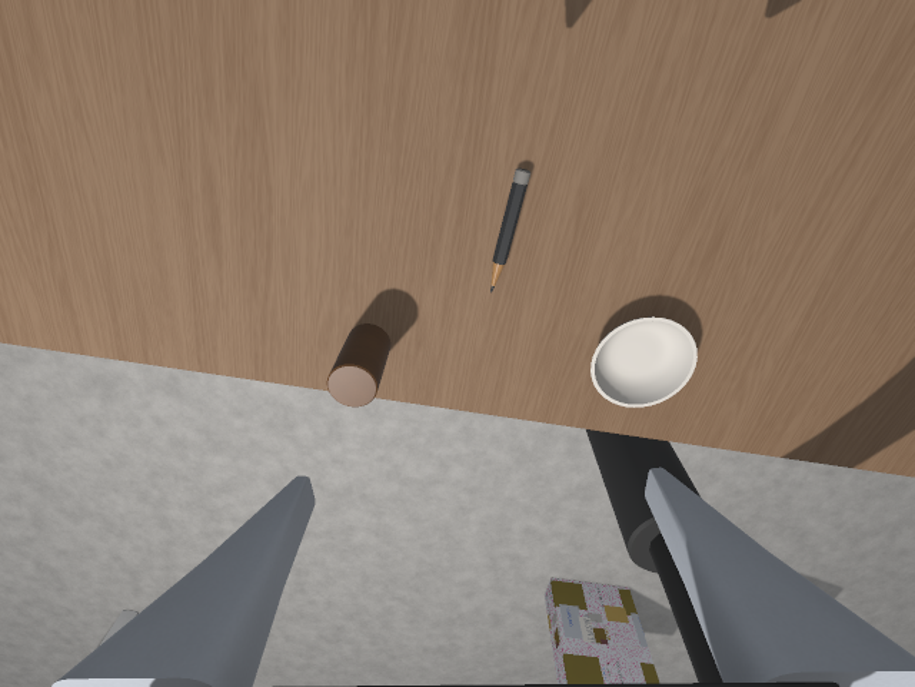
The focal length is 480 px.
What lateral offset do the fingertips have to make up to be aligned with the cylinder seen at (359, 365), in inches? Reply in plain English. To line the gripper up with the cylinder seen at (359, 365), it needs to move 3.0 in to the left.
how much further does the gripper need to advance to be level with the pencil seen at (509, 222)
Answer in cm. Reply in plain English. Along the gripper's pointing direction, the pencil seen at (509, 222) lies ahead of the fingertips by 23.8 cm.
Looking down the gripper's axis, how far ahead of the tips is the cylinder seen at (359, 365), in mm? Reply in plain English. Counting only the direction the gripper points, the cylinder seen at (359, 365) is ahead of the jaw tips by 181 mm.
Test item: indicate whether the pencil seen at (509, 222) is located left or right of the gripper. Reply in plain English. To grasp the pencil seen at (509, 222), the jaws have to slide right.
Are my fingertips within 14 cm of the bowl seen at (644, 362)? no
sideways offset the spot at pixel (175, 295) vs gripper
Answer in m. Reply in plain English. The side-to-side move that centers the gripper on the spot at pixel (175, 295) is 0.234 m to the left.
